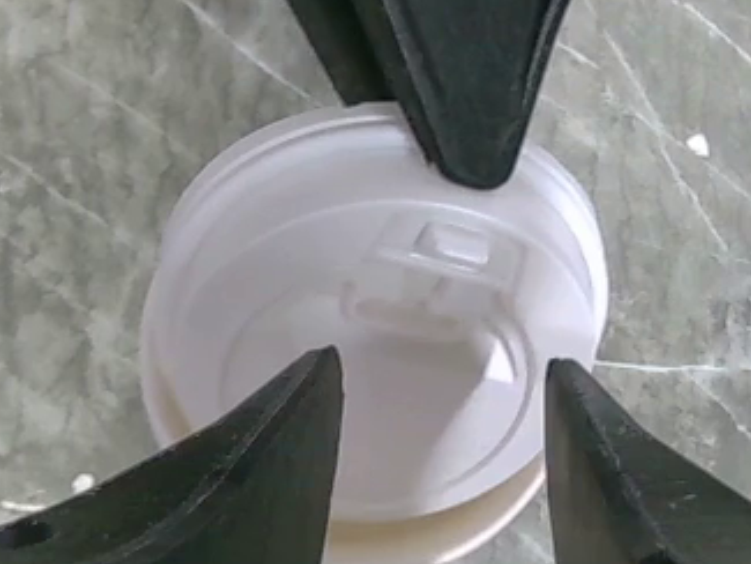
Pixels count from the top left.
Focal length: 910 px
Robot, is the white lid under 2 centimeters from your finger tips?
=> No
